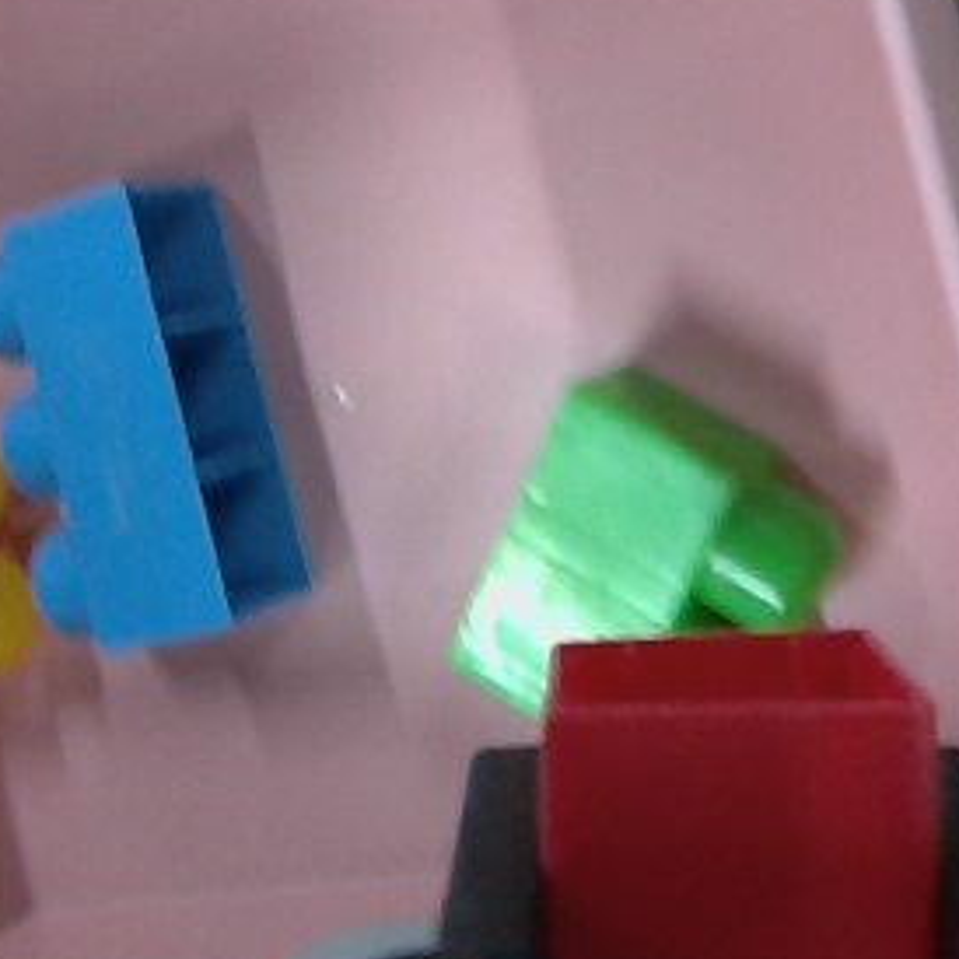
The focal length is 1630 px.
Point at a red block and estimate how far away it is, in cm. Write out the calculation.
Location: (743, 796)
Endpoints: (544, 864), (936, 864)
Size in the image = 936 - 544 = 392 px
Actual size: about 3.0 cm
Depth = focal length * actual size / size in the image = 1630 * 3.0 / 392 = 12.5 cm
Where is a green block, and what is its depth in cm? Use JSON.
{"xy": [656, 519], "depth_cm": 30.5}
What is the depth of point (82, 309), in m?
0.352
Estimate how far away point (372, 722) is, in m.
0.370
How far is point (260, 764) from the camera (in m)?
0.382
